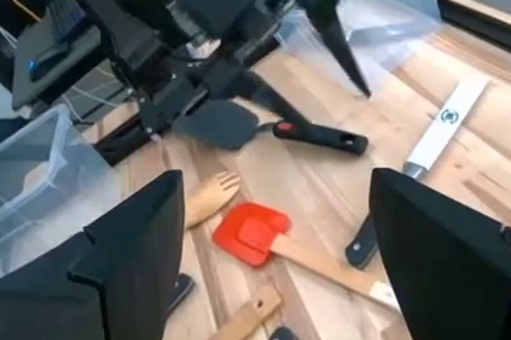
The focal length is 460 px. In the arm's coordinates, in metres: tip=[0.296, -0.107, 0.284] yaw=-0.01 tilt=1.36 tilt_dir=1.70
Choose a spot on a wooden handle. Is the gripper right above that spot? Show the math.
Wooden handle: pixel (252, 313)
Spot straight below the gripper: below the image
Offset right in the image ≈ -0.174 m
Offset up in the image ≈ 0.162 m
Image right, in the arm's axes = (cos(yaw), sin(yaw)) = (cos(-0.01), sin(-0.01)) = (1.000, -0.010)
Image up, in the arm's axes = (-sin(yaw), cos(yaw)) = (0.010, 1.000)
Move = offset right × image right + offset up × image up = -0.174 × (1.000, -0.010) + 0.162 × (0.010, 1.000) = (-0.172, 0.164) m
Target = tip + move = (0.296, -0.107) + (-0.172, 0.164) = (0.124, 0.057) m
Length of the move = √((-0.172)² + 0.164²) = 0.238 m
Lined up (within 0.02 m)? 0.238 ≥ 0.02, so no
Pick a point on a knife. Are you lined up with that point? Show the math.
Knife: pixel (433, 142)
Spot straight below the gripper: below the image
Offset right in the image ≈ 0.039 m
Offset up in the image ≈ 0.277 m
Image right, in the arm's axes = (cos(yaw), sin(yaw)) = (cos(-0.01), sin(-0.01)) = (1.000, -0.010)
Image up, in the arm's axes = (-sin(yaw), cos(yaw)) = (0.010, 1.000)
Move = offset right × image right + offset up × image up = 0.039 × (1.000, -0.010) + 0.277 × (0.010, 1.000) = (0.042, 0.277) m
Target = tip + move = (0.296, -0.107) + (0.042, 0.277) = (0.338, 0.170) m
Length of the move = √(0.042² + 0.277²) = 0.280 m
Lined up (within 0.02 m)? 0.280 ≥ 0.02, so no
